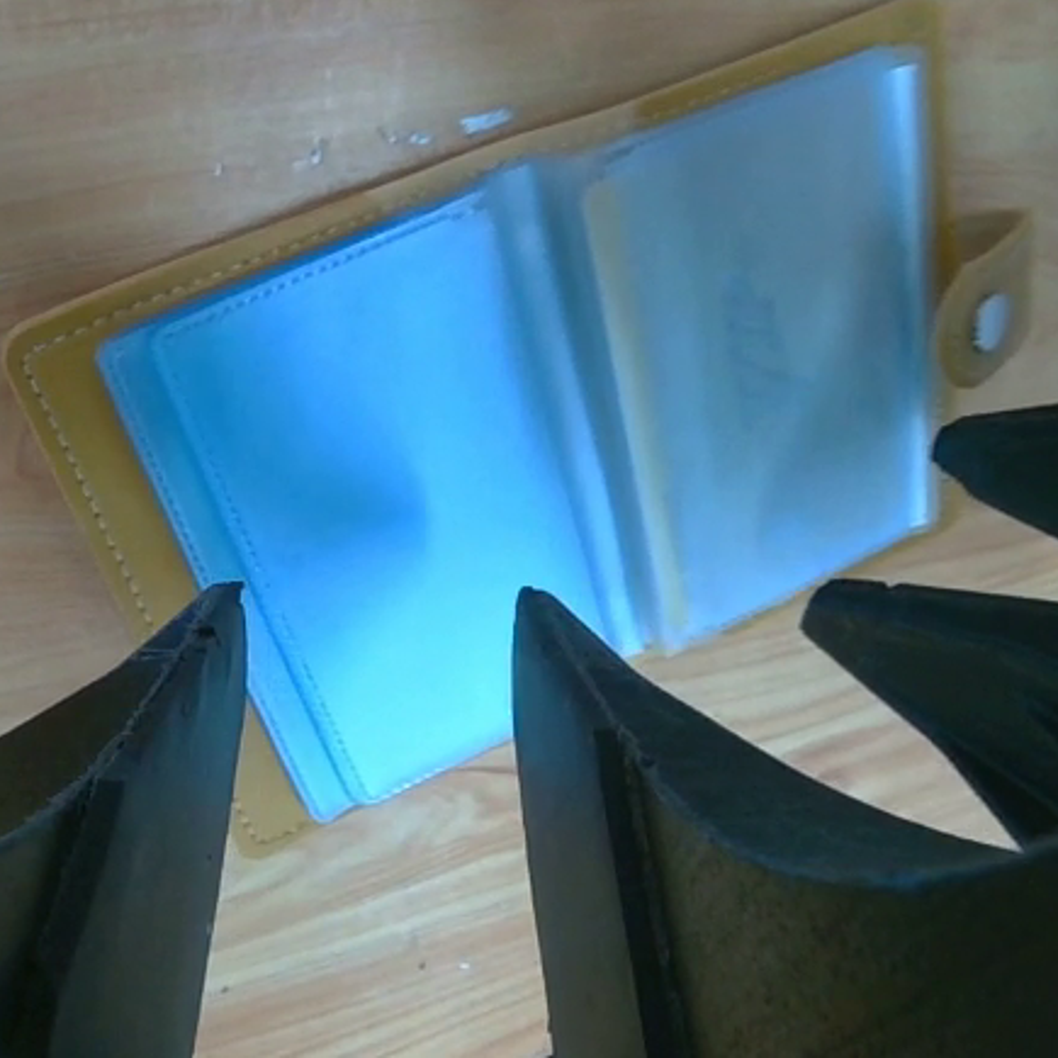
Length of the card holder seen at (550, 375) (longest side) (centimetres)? 15.7
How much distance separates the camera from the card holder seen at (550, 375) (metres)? 0.168
